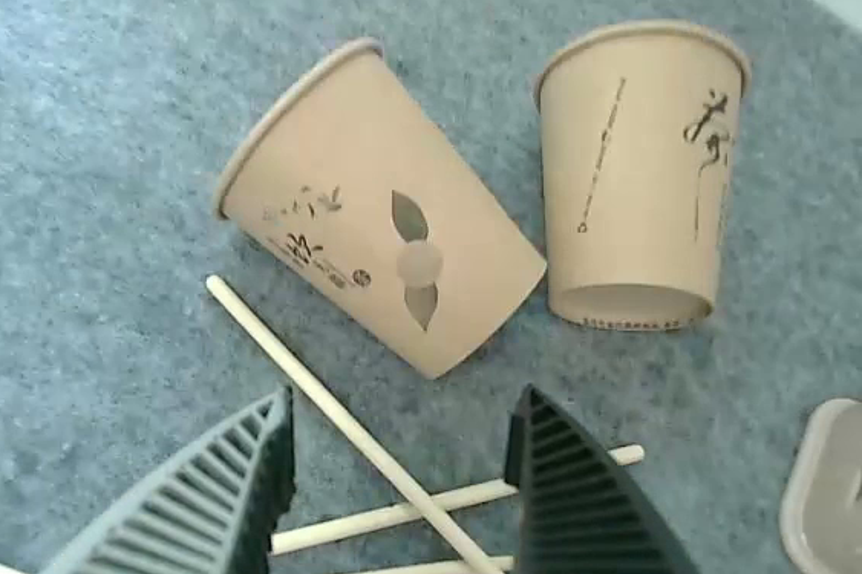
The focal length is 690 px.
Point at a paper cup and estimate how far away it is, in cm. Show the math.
Position in the image: (346, 182)
Endpoints: (274, 105), (497, 328)
Apparent size = sqrt((497 - 274)**2 + (328 - 105)**2) = 315 px
Actual size ~ 8.1 cm
Distance from the camera = focal length * actual size / apparent size = 690 * 8.1 / 315 = 17.7 cm
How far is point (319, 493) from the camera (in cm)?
20.5
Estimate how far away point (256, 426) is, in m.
0.12
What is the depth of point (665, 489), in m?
0.22
